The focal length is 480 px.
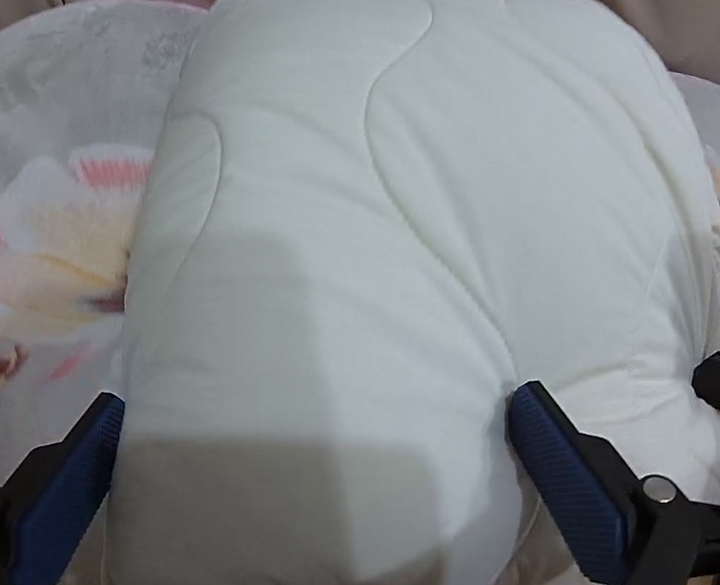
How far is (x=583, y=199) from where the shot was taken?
129 mm

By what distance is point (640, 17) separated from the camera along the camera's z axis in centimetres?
41.3

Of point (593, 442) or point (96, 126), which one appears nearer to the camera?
point (593, 442)

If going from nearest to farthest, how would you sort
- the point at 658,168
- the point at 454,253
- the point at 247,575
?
the point at 247,575, the point at 454,253, the point at 658,168

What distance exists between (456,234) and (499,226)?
0.013m

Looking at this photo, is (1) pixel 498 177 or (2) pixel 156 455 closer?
(2) pixel 156 455

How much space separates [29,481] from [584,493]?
0.103 m

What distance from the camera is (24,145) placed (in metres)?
0.263

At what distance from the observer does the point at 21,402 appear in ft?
0.528

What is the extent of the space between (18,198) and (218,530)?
26.6cm

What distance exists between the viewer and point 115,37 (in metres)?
0.317

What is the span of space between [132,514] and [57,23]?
1.370ft

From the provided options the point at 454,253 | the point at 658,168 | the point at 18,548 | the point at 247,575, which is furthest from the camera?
the point at 658,168

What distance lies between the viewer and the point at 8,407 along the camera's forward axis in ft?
0.517

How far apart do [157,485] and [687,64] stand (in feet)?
2.271

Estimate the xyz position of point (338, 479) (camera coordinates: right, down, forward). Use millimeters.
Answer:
(-4, 37, 88)

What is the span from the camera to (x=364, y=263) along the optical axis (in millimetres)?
108

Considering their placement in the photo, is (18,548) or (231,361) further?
(231,361)

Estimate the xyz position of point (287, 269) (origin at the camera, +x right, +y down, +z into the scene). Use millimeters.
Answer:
(-16, -5, 103)

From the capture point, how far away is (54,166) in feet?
0.851

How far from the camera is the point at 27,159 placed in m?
0.257

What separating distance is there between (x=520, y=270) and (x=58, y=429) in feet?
0.574

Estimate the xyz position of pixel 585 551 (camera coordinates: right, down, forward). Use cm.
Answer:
(4.3, 4.9, 7.3)
